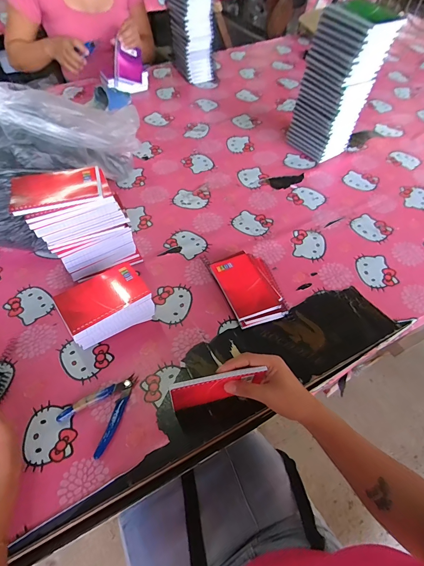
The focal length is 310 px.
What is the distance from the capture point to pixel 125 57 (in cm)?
107.0

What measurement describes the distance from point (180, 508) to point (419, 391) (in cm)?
142.5

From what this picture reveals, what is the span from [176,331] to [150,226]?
276 millimetres

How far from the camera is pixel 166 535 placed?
51.2 centimetres

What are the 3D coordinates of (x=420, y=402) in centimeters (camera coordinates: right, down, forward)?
(98.5, 57.0, 145.7)

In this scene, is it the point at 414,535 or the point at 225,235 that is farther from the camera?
the point at 225,235

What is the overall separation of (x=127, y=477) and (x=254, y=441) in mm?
324

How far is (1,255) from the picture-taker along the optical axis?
0.65 metres

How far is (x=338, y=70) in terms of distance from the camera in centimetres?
71.8

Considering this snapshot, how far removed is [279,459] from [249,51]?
1.48m

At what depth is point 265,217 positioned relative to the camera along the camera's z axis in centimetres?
74.0

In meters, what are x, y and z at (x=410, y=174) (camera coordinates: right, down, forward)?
(0.519, -0.277, 0.866)

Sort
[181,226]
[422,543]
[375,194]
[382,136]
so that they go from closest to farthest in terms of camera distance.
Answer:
[422,543] < [181,226] < [375,194] < [382,136]

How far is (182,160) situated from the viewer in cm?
87.2

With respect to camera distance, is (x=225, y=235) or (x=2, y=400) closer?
(x=2, y=400)

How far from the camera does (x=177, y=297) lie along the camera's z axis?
59.2 centimetres

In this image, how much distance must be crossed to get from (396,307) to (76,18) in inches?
52.37

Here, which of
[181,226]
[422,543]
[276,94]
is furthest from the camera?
[276,94]

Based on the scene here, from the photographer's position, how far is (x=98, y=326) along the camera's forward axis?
0.47 metres

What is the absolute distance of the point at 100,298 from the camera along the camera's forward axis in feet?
1.61

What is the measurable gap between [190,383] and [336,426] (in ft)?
0.68

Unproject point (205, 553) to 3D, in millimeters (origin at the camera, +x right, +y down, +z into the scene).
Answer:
(-10, 436, 464)

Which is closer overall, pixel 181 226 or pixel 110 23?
pixel 181 226
